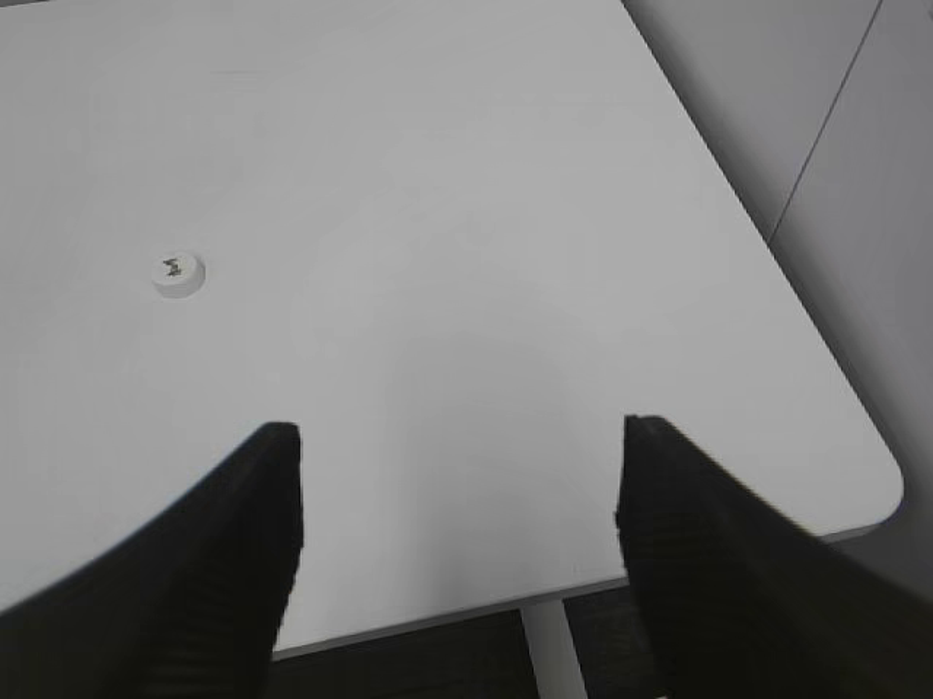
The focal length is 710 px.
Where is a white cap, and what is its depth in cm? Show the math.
Position in the image: (180, 275)
Endpoints: (152, 275), (204, 275)
Size in the image = 204 - 152 = 52 px
True size ≈ 3.1 cm
Distance = focal length * true size / size in the image = 710 * 3.1 / 52 = 42.3 cm
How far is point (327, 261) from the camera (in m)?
0.450
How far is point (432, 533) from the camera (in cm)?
34.4
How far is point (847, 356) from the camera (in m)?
0.429
